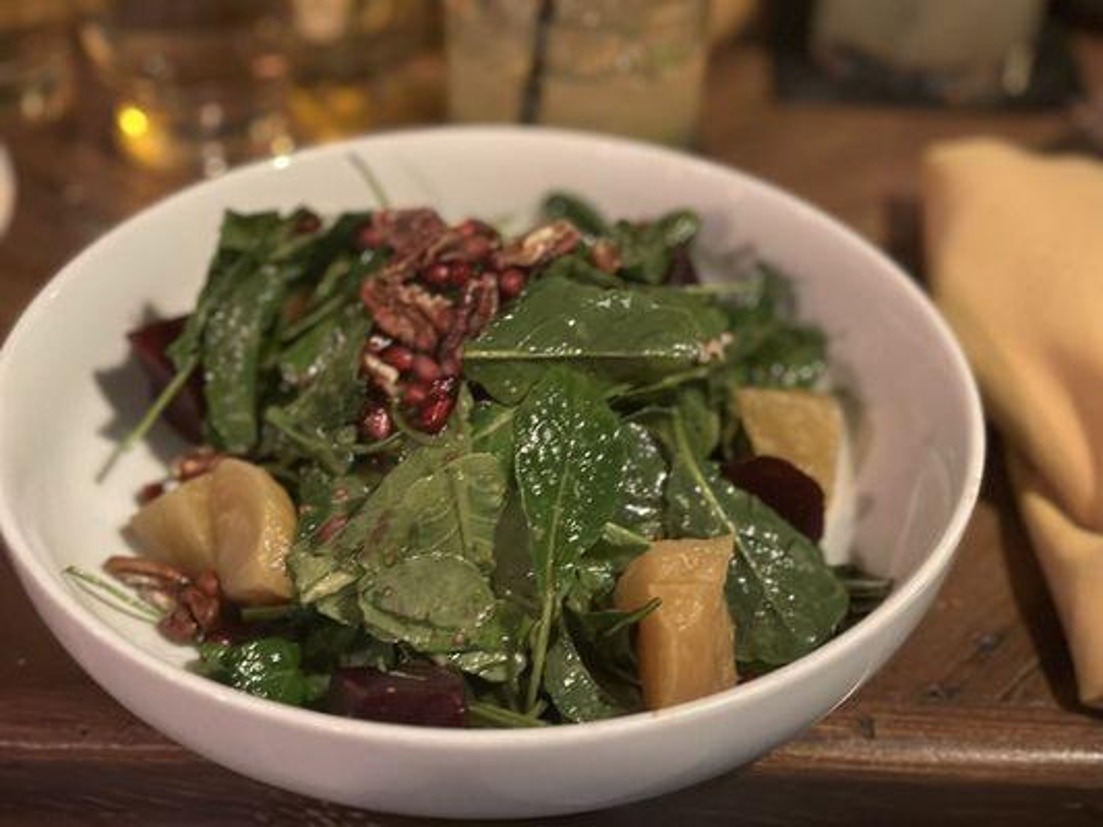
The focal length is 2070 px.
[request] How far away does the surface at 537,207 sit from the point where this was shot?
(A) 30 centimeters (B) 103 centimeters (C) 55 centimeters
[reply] (C) 55 centimeters
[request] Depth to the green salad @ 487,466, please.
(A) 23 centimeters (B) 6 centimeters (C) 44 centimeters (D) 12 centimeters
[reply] (C) 44 centimeters
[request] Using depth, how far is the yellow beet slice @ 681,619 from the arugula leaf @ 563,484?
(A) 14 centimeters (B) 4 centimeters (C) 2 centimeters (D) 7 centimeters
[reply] (B) 4 centimeters
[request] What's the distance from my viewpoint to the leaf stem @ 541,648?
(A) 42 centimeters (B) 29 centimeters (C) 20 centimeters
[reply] (A) 42 centimeters
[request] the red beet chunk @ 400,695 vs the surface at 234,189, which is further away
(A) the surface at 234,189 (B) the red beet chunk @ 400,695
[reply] (A) the surface at 234,189
